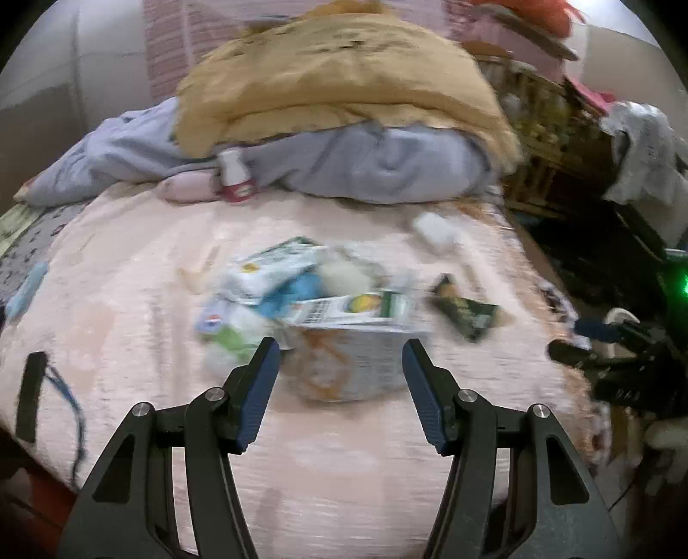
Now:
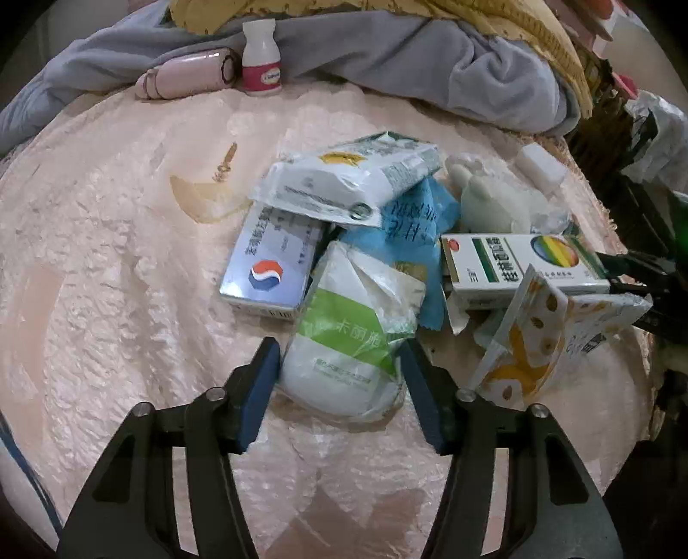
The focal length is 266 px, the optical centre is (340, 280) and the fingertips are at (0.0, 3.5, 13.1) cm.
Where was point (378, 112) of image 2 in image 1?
[309, 214]
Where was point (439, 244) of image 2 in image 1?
[292, 306]
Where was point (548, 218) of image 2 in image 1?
[392, 279]
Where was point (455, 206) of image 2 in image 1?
[315, 283]
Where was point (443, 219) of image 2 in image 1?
[310, 291]
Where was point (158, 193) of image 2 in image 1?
[172, 276]
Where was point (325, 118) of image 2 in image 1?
[270, 225]
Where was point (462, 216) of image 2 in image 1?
[322, 288]
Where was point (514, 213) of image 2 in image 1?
[343, 284]
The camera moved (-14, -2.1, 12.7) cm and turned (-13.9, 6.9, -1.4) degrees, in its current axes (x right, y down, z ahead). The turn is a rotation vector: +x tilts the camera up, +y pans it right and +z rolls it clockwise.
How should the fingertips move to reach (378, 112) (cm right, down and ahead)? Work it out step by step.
Same point in image 1: (309, 214)
Lens distortion: too large to triangulate
Depth ≈ 25.1 cm
Right of the camera ≈ 4.2 cm
Down from the camera ≈ -18.7 cm
Offset = (right, down, depth) - fingertips = (4.2, -18.7, 25.1) - (0.0, 3.5, 13.1) = (4.2, -22.2, 12.0) cm
If I closed now, would that point be between the fingertips? no
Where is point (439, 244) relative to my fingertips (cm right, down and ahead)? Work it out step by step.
Same point in image 1: (292, 306)
Lens distortion: small
Without the rotation = (292, 306) rotated by (13.9, -6.9, 1.4) degrees = (258, 239)
Disparity in x = 258 - 439 = -181 px
Pixels from centre = 258 - 340 = -82 px
Depth = (focal length · move right - pixels from centre · move ahead) / disparity = (266 · (-14) - (-82) · 12.7) / (-181) = (-3724 - (-1041.4)) / (-181) = -2682.6 / (-181) = 14.8 cm
Right of the camera ≈ 5.8 cm
Down from the camera ≈ -2.1 cm
Offset = (right, down, depth) - fingertips = (5.8, -2.1, 14.8) - (0.0, 3.5, 13.1) = (5.8, -5.6, 1.7) cm
If I closed now, would that point be between the fingertips? no
